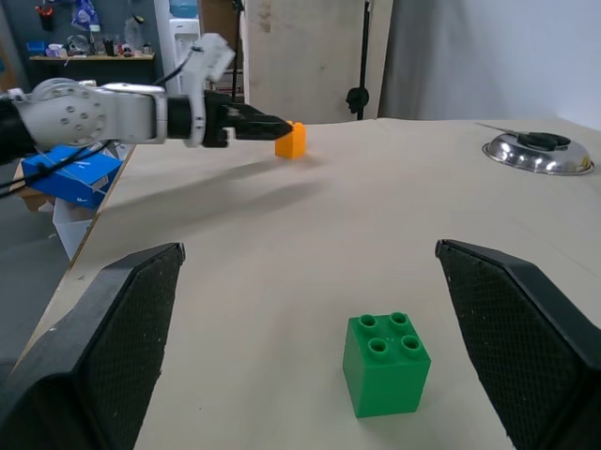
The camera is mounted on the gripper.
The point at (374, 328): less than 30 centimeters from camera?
Yes
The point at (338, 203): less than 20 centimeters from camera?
No
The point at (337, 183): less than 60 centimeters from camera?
Yes
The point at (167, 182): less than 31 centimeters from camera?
No
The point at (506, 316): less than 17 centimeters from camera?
Yes
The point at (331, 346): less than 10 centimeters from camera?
No
